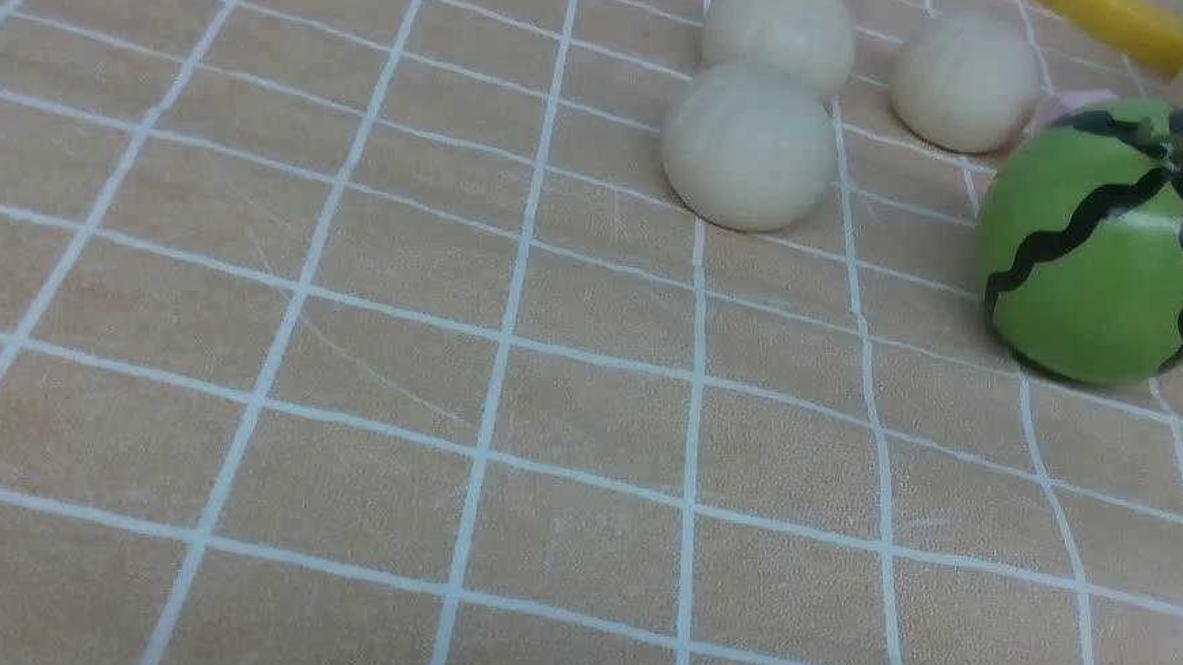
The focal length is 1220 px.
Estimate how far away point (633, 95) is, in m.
0.39
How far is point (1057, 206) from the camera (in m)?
0.31
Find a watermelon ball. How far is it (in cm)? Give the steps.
Location: (1125, 221)
Endpoints: (1078, 110), (1165, 370)
Apparent size = √((1165 − 1078)² + (370 − 110)²) = 274 px
Real size ≈ 7.2 cm
Depth = focal length × real size ÷ apparent size = 1220 × 7.2 ÷ 274 = 32.1 cm
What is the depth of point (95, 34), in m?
0.33
